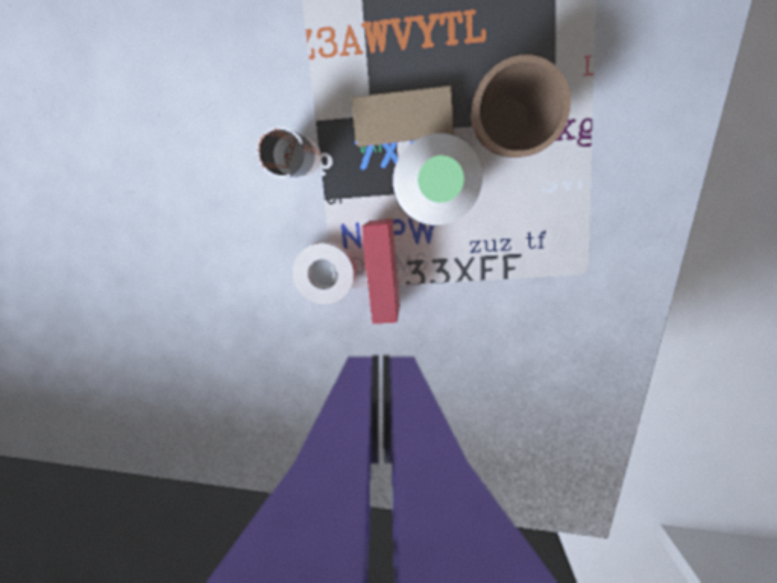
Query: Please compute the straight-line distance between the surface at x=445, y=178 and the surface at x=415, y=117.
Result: 143 mm.
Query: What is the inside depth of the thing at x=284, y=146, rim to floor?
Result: 67 mm.
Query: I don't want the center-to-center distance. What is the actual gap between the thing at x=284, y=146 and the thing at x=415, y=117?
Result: 39 mm.
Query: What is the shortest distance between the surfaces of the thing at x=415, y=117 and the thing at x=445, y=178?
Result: 6 mm.
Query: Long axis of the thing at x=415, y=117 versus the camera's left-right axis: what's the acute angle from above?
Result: 5 deg.
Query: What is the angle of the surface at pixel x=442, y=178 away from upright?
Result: 90 deg.
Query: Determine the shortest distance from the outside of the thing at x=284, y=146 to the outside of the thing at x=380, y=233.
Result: 70 mm.
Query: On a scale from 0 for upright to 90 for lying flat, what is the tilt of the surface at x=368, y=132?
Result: 90 deg.
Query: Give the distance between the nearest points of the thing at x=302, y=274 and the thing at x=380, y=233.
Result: 19 mm.
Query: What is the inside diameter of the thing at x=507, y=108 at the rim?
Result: 64 mm.
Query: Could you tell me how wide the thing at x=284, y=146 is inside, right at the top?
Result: 38 mm.
